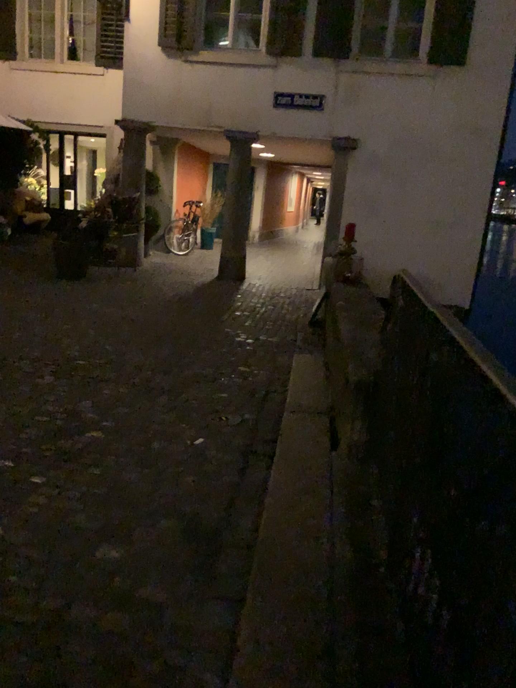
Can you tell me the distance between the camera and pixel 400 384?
7.75 feet

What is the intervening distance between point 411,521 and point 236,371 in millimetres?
2838

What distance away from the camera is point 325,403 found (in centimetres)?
385

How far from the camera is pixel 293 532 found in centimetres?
231

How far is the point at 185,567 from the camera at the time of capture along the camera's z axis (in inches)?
83.8

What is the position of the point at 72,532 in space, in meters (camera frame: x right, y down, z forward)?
(-0.73, 0.77, 2.25)

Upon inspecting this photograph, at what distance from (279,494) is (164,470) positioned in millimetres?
635

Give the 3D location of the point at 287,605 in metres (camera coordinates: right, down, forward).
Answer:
(0.10, 0.89, 1.89)

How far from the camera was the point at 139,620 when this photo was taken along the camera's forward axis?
183 centimetres

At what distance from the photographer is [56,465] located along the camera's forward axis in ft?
9.11

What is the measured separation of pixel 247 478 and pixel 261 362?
2077 millimetres

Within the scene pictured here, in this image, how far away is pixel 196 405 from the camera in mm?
3803

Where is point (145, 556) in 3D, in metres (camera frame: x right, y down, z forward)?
(-0.42, 0.83, 2.15)

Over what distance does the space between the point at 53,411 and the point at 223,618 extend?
192 cm

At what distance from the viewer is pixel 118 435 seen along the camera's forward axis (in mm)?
3197

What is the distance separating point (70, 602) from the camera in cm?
187
